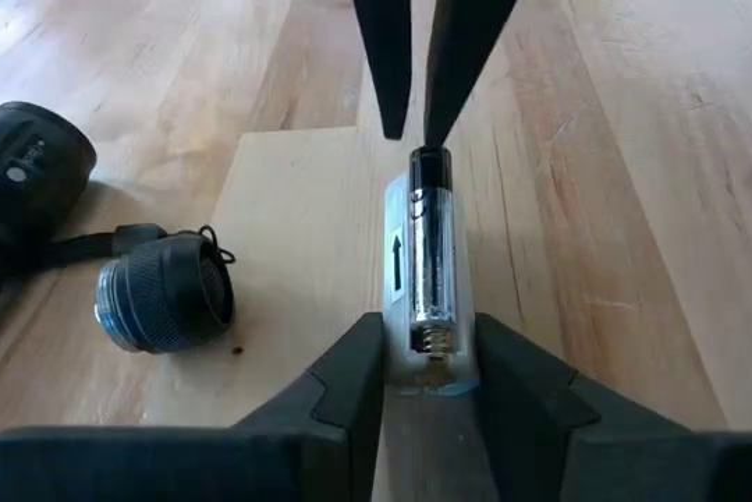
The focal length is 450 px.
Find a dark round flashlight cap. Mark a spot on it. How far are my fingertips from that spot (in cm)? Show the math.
Where the fingertips would meet: pixel (423, 332), depth ≈ 11.0 cm
Dark round flashlight cap: pixel (163, 308), depth ≈ 9.9 cm
Forward = object depth − fingertip depth = 9.9 − 11.0 = -1.1 cm
Right of the fingertips ≈ -5.8 cm
Down from the fingertips ≈ -0.7 cm
Distance = √(forward² + right² + down²) = √((-1.1)² + (-5.8)² + (-0.7)²) = 5.9 cm
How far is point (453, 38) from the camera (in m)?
0.081
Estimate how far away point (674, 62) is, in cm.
15.9
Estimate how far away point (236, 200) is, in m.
0.145
